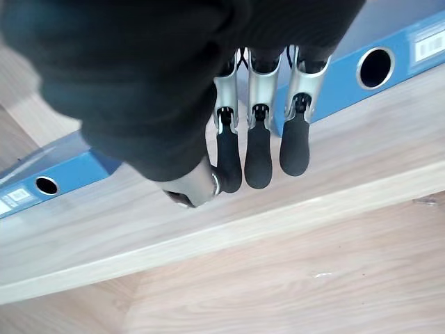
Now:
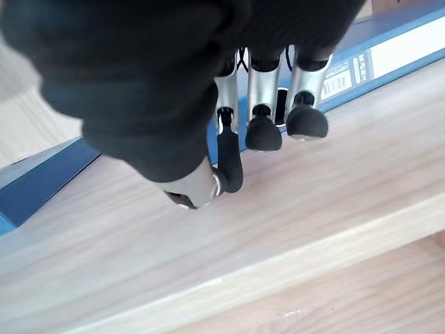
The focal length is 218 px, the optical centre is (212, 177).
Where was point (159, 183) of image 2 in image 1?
on the gripper
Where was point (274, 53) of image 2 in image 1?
on the gripper
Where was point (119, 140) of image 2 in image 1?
on the gripper
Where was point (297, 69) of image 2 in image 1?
on the gripper
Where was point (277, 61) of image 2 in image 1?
on the gripper
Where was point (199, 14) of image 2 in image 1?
on the gripper
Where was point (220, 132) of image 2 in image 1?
on the gripper
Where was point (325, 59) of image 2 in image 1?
on the gripper
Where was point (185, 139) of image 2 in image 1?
on the gripper
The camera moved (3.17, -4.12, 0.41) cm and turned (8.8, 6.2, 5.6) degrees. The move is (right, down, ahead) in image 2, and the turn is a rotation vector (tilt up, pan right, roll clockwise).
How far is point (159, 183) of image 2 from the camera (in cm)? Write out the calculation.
In image 1: it moves with the camera, so can't triangulate
Depth ≈ 8.3 cm
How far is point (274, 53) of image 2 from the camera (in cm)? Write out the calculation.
In image 1: it moves with the camera, so can't triangulate
Depth ≈ 11.5 cm
